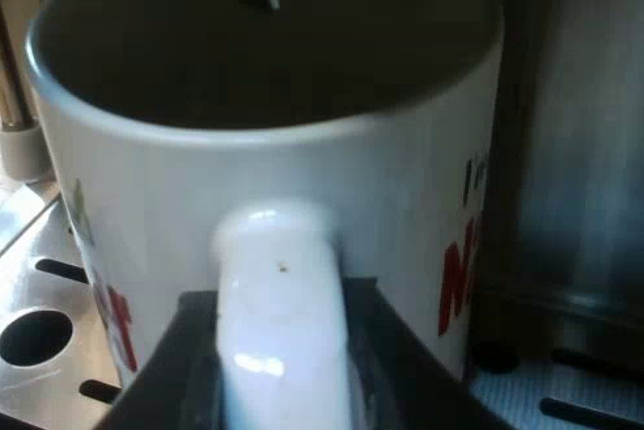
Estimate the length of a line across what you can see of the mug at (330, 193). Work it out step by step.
True size ~ 7.4 cm
Edges: (62, 193), (482, 193)
Size in pixels = 482 - 62 = 420 px
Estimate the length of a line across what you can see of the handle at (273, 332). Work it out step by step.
True size ~ 1.5 cm
Edges: (218, 336), (346, 328)
Size in pixels = sqrt((346 - 218)**2 + (336 - 328)**2) = 128 px
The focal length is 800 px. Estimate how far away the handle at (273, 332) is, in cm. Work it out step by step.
Distance = focal length * true size / size in pixels = 800 * 1.5 / 128 = 9.4 cm
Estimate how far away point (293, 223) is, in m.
0.11
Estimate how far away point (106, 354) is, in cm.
19.8
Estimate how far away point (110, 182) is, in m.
0.12
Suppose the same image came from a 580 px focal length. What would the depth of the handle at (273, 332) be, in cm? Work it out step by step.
Distance = focal length * true size / size in pixels = 580 * 1.5 / 128 = 6.8 cm
